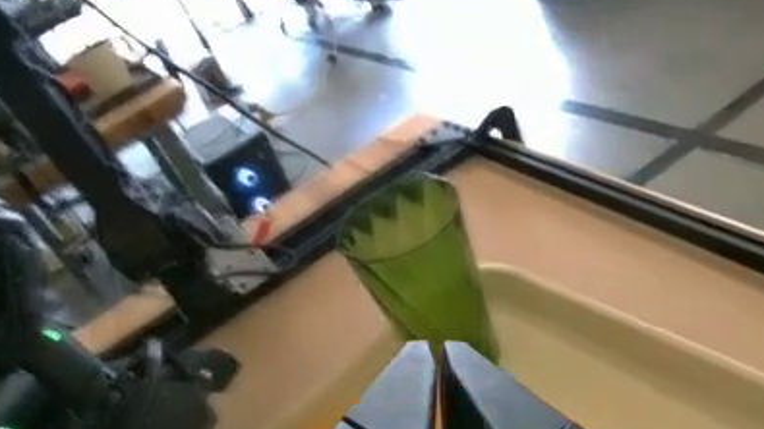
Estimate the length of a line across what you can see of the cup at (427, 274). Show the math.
Actual size ≈ 7.7 cm
Endpoints: (369, 291), (475, 262)
Apparent size = √((475 − 369)² + (291 − 262)²) = 110 px
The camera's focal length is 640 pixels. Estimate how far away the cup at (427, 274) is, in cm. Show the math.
Distance = focal length × actual size ÷ apparent size = 640 × 7.7 ÷ 110 = 44.8 cm
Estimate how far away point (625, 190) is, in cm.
60.2
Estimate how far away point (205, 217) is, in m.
0.704
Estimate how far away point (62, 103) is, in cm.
53.8
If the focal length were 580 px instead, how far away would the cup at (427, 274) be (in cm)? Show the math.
Distance = focal length × actual size ÷ apparent size = 580 × 7.7 ÷ 110 = 40.6 cm
